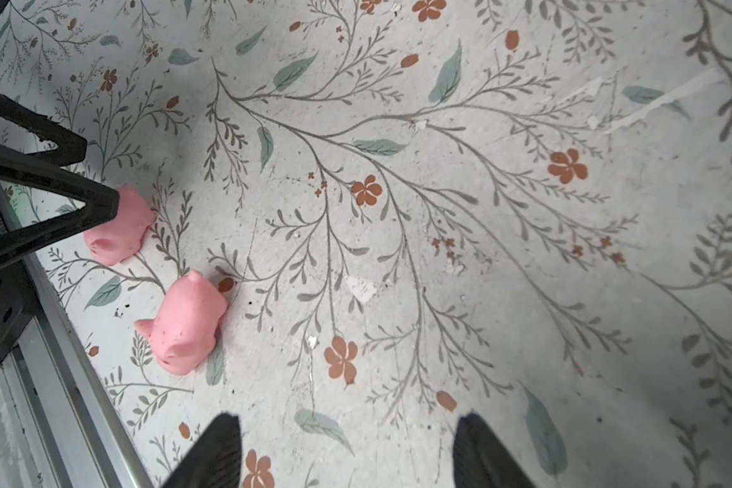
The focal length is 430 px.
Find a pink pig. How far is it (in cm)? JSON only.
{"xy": [181, 333], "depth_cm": 20.7}
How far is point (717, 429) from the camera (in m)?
0.133
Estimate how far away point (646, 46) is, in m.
0.172
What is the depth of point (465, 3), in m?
0.214
